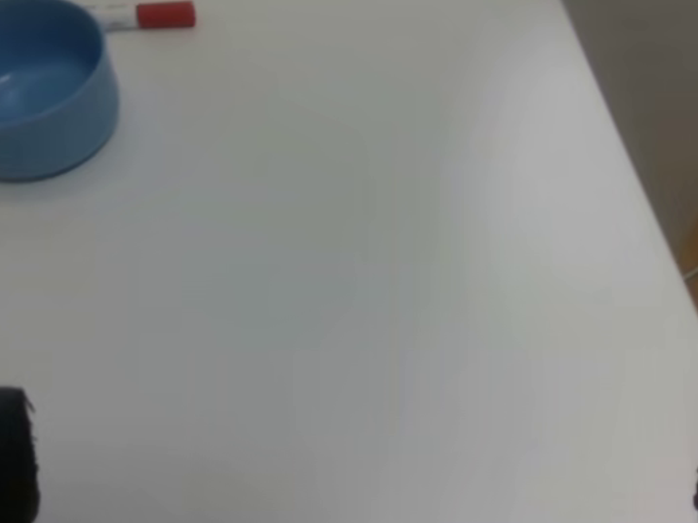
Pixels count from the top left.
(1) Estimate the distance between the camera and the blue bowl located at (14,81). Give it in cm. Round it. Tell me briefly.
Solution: Approximately 54 centimetres.
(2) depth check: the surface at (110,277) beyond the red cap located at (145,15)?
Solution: No.
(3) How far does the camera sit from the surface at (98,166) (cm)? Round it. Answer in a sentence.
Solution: The surface at (98,166) sits about 50 centimetres away.
